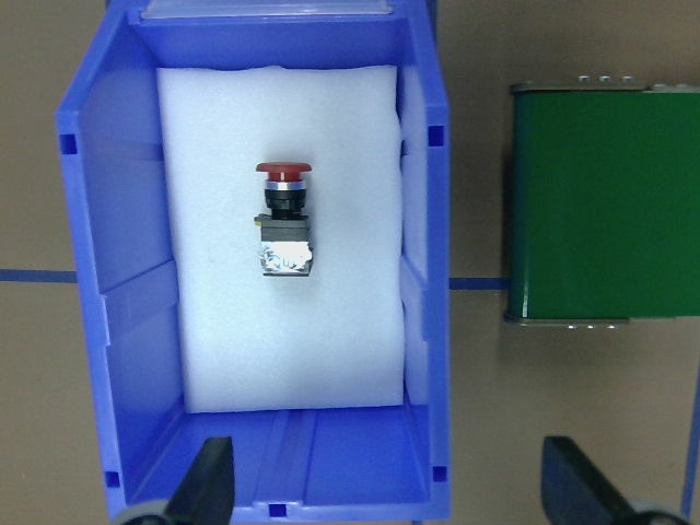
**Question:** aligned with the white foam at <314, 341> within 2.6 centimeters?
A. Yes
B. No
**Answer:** B

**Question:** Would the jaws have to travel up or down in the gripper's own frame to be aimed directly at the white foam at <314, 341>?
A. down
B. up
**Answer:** A

